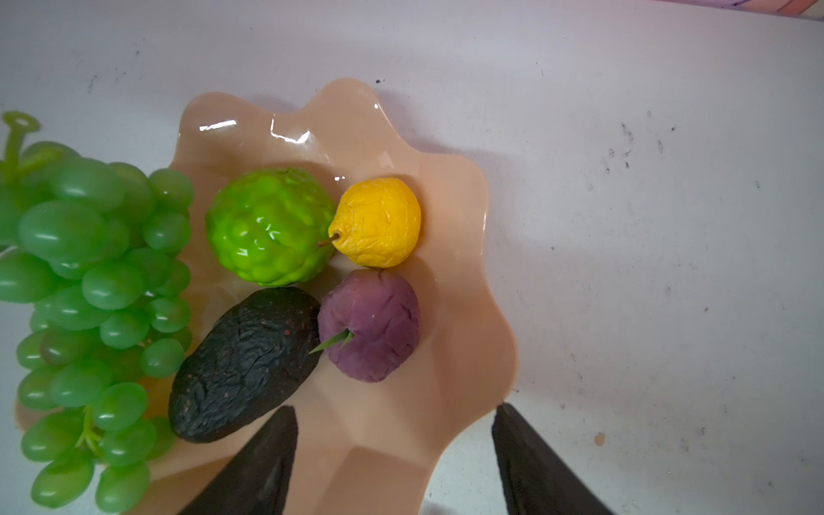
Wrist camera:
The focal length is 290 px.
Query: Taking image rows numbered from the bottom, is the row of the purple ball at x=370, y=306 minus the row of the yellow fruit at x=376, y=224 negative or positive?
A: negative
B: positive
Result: A
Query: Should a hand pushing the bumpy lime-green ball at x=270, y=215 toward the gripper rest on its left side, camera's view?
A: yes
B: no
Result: A
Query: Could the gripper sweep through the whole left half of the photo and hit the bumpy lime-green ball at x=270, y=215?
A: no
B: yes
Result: B
